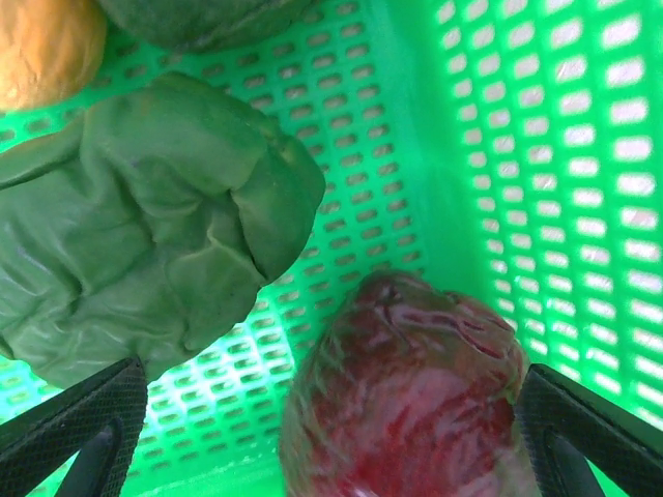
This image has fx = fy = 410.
sensor-to-point at 454,161 distance ... 13.6 cm
depth reading for the point at 99,192 ... 8.1 cm
the point at 591,135 z distance from camera ... 8.9 cm
depth of the point at 433,226 ... 14.7 cm
distance the point at 266,69 to the point at 464,54 ... 6.1 cm
line length the point at 433,226 to the point at 591,135 ... 6.4 cm
closest between the point at 464,54 and the point at 117,140 ... The point at 117,140
point-to-point distance the point at 454,161–the point at 117,140 ... 10.1 cm
